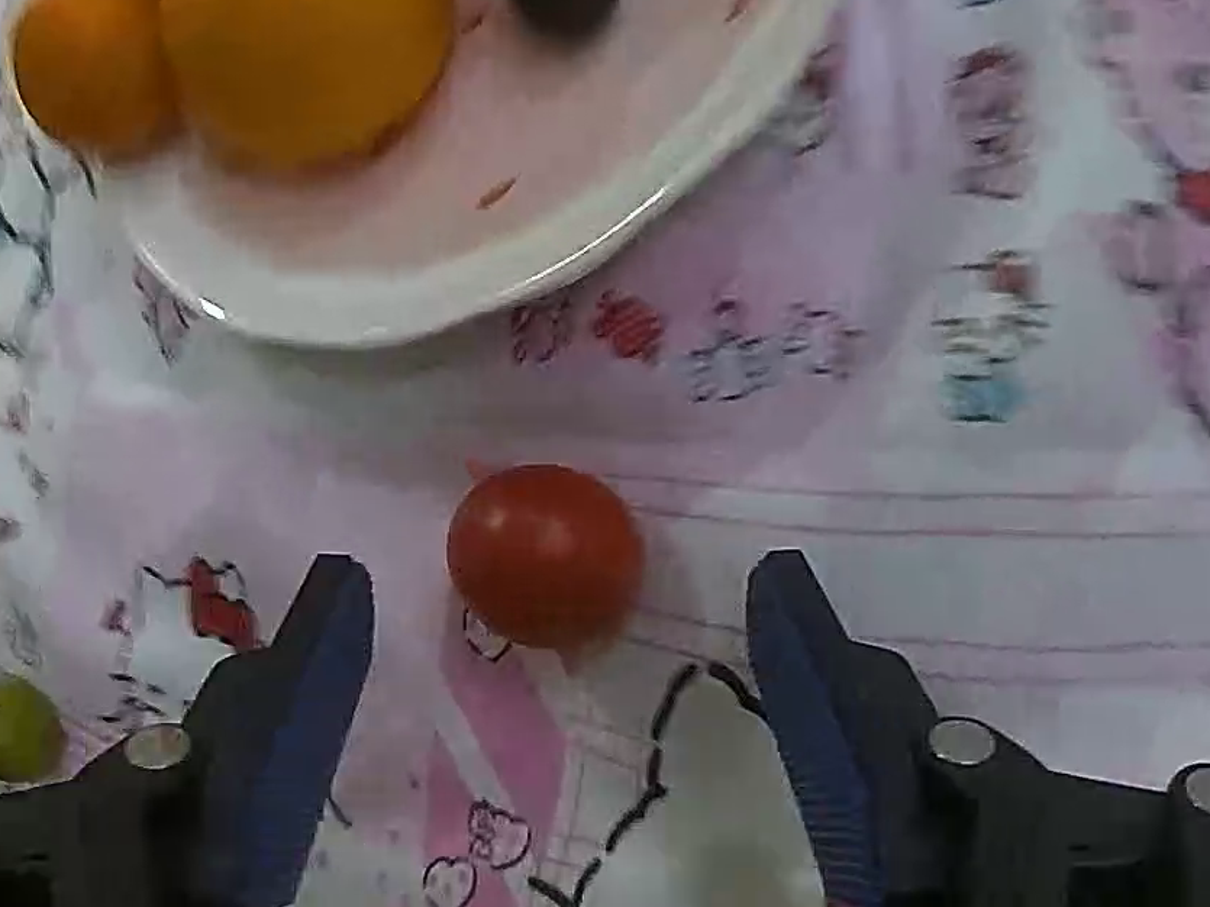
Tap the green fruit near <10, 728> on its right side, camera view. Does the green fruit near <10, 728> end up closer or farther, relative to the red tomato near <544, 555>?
farther
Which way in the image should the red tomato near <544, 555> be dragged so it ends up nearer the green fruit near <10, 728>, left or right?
left
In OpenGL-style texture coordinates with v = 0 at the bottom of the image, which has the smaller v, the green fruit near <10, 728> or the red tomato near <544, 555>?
the green fruit
